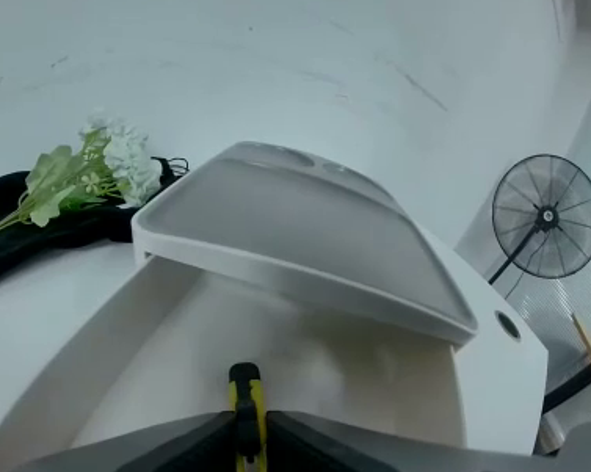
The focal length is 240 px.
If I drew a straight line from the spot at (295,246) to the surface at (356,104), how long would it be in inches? 21.6
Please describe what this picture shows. A gripper holds a yellow and black object near an open white compartment with a grey-topped panel, with white flowers on dark fabric to the left and a black fan to the right.
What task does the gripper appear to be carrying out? Handling a yellow and black tool
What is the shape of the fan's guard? Round
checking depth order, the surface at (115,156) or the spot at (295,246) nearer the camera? spot at (295,246)
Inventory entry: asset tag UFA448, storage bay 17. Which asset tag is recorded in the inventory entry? UFA448
